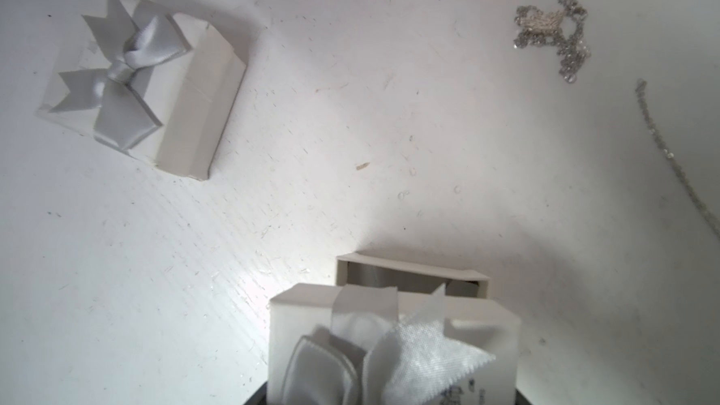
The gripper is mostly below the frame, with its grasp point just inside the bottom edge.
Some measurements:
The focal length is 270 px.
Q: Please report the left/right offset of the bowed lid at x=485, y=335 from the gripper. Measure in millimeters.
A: right by 28 millimeters
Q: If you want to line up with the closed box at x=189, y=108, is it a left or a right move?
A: left
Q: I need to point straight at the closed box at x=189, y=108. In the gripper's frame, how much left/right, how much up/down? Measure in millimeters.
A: left by 104 millimeters; up by 81 millimeters
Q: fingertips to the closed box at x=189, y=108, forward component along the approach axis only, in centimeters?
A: approximately 9.1 centimeters
